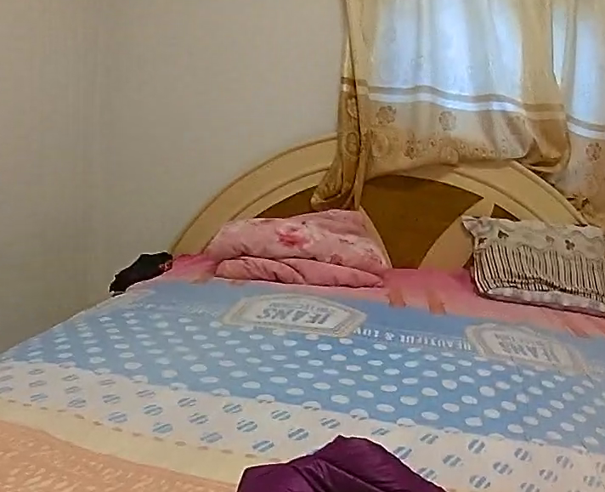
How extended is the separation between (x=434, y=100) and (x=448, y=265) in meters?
0.64

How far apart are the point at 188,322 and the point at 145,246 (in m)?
1.27

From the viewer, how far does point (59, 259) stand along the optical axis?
85.75 inches

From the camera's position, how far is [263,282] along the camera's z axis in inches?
63.13

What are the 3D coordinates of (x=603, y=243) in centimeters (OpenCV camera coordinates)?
(118.8, -7.4, 182.0)

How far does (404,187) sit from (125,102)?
4.244 feet

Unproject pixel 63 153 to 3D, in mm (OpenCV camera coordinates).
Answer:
(-1035, -453, 2141)

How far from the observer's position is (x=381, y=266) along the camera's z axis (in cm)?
167.8

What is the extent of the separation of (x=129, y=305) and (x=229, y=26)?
1420 mm

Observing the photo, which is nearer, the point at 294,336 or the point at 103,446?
the point at 103,446

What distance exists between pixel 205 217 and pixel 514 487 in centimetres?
183.3

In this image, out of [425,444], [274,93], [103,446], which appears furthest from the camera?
[274,93]

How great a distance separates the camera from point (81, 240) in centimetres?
232.4

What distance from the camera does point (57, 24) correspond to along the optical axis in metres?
1.99

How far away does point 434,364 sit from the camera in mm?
1006

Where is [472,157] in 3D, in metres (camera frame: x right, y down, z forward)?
(0.654, -0.359, 1.931)

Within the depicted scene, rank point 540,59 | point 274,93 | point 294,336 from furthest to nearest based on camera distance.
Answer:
point 274,93 > point 540,59 > point 294,336

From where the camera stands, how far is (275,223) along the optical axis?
172.6 cm

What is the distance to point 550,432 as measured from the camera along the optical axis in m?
0.76

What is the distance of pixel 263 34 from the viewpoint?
2108 mm

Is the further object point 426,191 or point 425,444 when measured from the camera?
point 426,191

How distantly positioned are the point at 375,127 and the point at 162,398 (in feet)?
4.96
